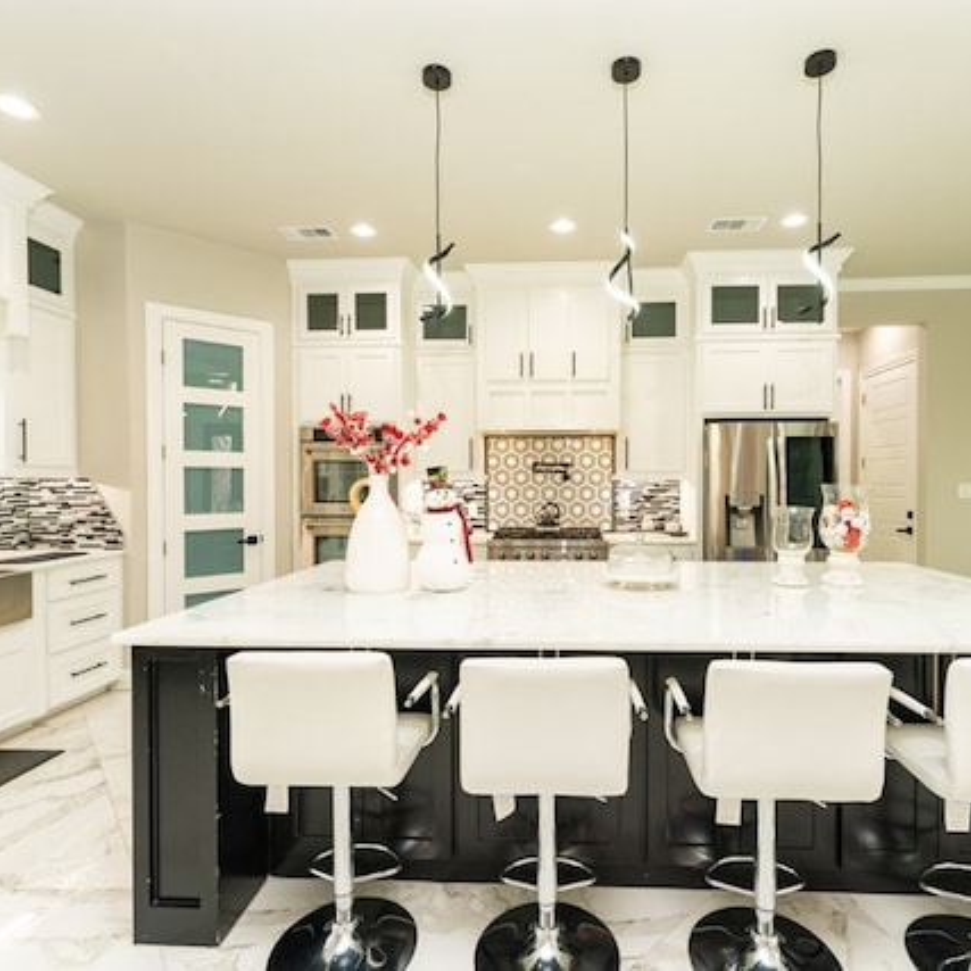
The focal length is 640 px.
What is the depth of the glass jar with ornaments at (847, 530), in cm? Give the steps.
Edge pixels: (848, 485), (841, 587)
Physical size ~ 37.3 cm
Size in the image = sqrt((848 - 841)**2 + (587 - 485)**2) = 102 px
Distance = focal length * physical size / size in the image = 640 * 37.3 / 102 = 234.0 cm
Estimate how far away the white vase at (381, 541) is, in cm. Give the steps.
Edge pixels: (377, 473), (376, 594)
Physical size ~ 40.7 cm
Size in the image = sqrt((377 - 376)**2 + (594 - 473)**2) = 121 px
Distance = focal length * physical size / size in the image = 640 * 40.7 / 121 = 215.3 cm
